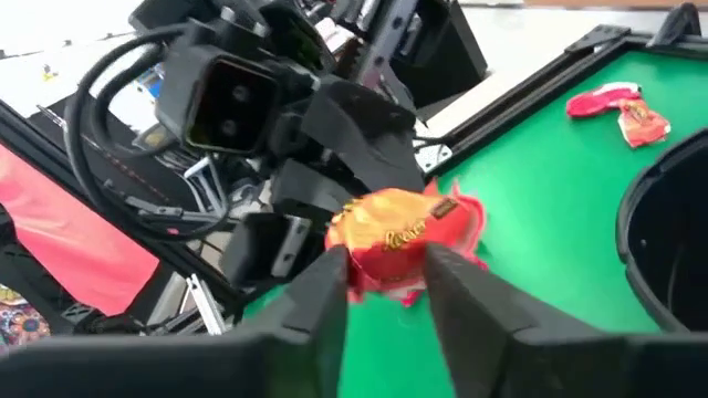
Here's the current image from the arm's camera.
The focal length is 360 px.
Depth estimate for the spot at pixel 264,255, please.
192 millimetres

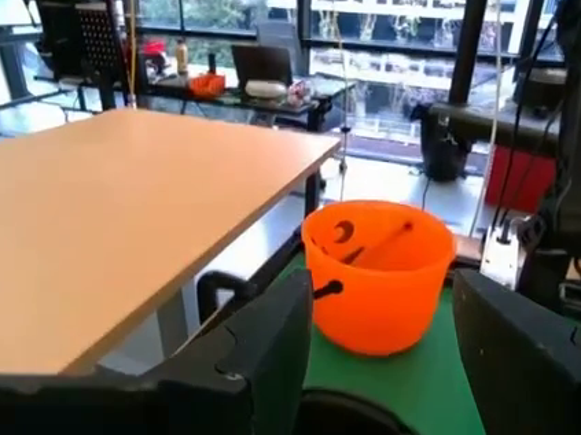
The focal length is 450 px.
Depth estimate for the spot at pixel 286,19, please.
3293 millimetres

